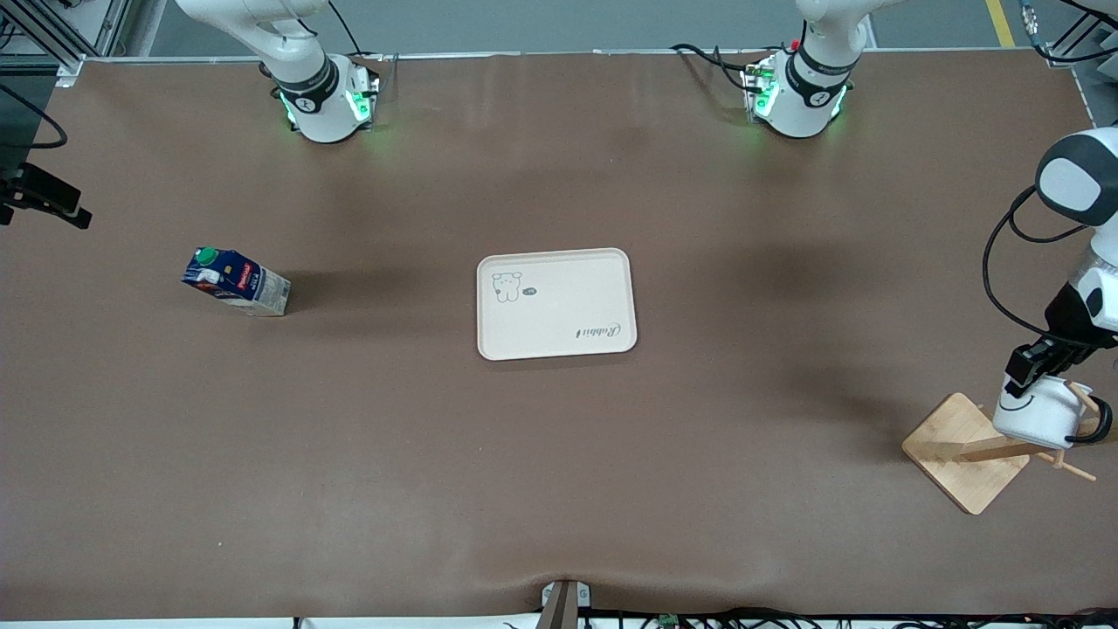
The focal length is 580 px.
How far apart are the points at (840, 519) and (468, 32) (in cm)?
226.9
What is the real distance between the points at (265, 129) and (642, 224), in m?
0.869
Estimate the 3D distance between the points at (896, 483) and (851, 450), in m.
0.091
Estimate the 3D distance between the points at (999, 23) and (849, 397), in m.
2.329
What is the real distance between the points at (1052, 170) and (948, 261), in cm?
56.6
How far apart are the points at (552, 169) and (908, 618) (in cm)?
104.1
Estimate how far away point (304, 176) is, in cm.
125.4
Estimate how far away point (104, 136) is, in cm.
130.8
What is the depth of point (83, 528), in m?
1.007
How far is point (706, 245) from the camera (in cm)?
118.1
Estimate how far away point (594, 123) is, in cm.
127.9
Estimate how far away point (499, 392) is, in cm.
108.0
